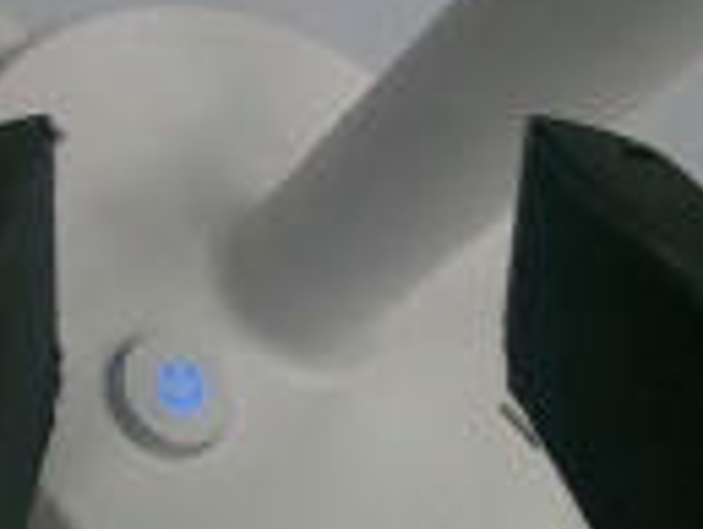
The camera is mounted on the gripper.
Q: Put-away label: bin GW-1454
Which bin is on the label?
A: Bin GW-1454
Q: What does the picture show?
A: A slightly blurry close-up shows a pale round base with a thick post and a blue-lit power button, framed by two dark gripper fingers.
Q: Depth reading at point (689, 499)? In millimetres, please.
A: 80 mm
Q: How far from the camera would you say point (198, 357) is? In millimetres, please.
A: 150 mm
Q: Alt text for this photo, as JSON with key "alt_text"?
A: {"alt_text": "Close-up of a pale round base with a thick slanted post and a round button glowing blue, between two dark gripper fingers"}
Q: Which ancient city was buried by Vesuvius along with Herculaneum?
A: Pompeii
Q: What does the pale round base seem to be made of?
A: It looks like smooth, matte plastic, or possibly painted metal.
